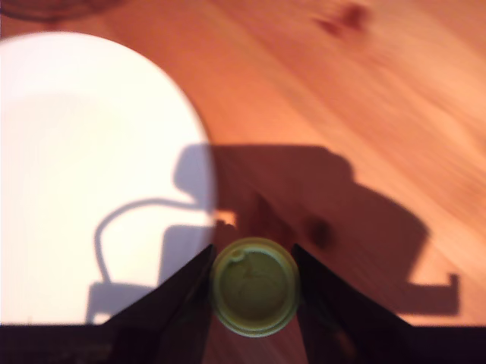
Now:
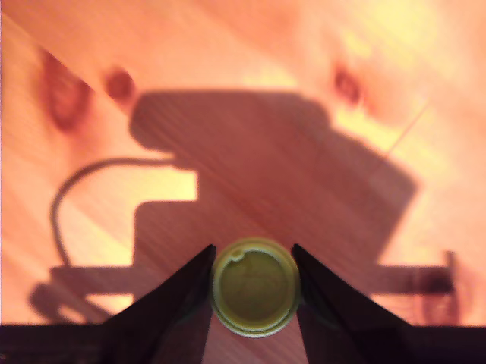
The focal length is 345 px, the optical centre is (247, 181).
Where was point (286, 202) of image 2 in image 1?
out of view
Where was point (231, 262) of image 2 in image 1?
moved
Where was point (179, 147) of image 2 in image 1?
hidden
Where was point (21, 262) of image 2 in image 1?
out of view
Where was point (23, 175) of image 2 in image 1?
hidden
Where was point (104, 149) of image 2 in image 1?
hidden
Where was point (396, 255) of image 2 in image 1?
out of view
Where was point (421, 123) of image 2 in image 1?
out of view
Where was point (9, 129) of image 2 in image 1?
hidden
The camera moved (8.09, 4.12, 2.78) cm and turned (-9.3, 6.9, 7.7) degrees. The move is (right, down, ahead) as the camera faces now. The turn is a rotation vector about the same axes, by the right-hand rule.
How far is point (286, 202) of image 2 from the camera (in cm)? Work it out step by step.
Same point in image 1: out of view, so can't triangulate
Depth by eye ≈ 15.8 cm
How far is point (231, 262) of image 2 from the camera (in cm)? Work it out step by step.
Same point in image 1: it moved, so can't triangulate
Depth by eye ≈ 11.6 cm
